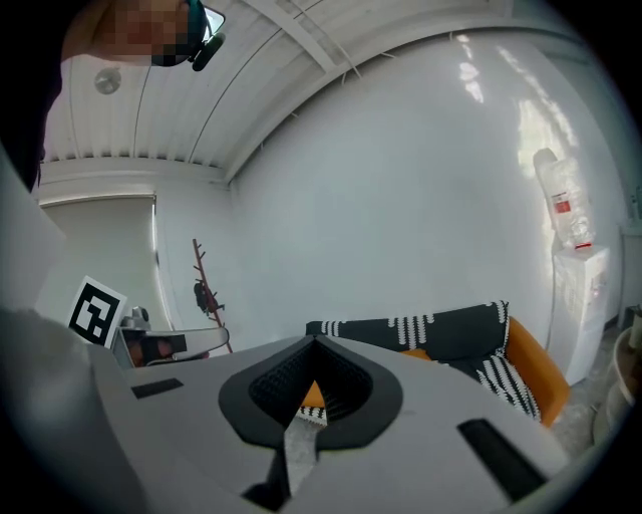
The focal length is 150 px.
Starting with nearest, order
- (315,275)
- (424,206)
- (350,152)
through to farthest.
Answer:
(424,206) → (350,152) → (315,275)

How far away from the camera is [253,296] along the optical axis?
1.930m

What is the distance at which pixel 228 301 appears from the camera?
1.654m

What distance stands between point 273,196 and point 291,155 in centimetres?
46.4

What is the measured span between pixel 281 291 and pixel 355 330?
2.885 feet

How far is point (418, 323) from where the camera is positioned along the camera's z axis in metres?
0.819

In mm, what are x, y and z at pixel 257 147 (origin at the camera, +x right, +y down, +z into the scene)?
(-741, -1342, 1482)

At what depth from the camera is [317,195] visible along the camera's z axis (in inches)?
47.46

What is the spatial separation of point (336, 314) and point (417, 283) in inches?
26.81

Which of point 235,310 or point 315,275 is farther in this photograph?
point 235,310

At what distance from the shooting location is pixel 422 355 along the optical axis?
73.0cm

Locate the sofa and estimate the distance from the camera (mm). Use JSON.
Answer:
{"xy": [451, 336], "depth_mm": 670}

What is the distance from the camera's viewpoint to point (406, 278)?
890 mm

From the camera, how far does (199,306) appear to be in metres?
1.353

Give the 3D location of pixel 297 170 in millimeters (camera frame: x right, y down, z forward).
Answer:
(-209, -845, 1297)

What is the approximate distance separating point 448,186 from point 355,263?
2.596ft

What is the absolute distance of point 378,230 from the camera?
37.99 inches

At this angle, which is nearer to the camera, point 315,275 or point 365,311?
point 365,311
